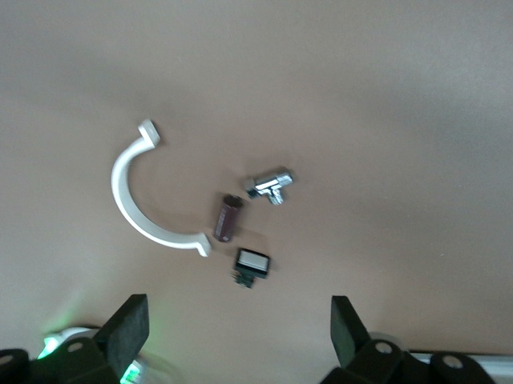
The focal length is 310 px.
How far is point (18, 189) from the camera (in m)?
0.45
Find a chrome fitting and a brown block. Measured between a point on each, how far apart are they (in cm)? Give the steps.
Chrome fitting: at (270, 184), depth ≈ 38.5 cm
Brown block: at (228, 218), depth ≈ 41.0 cm
Gap across the image ≈ 7.1 cm
Depth gap = 41.0 − 38.5 = 2.5 cm
Straight-line distance = √(gap across the image² + depth gap²) = √(7.1² + 2.5²) = 7.5 cm
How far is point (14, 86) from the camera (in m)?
0.38
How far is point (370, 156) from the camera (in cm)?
37.4
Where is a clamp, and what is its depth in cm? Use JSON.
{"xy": [123, 194], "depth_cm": 42.2}
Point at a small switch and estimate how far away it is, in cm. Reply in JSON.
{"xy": [252, 265], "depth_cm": 44.1}
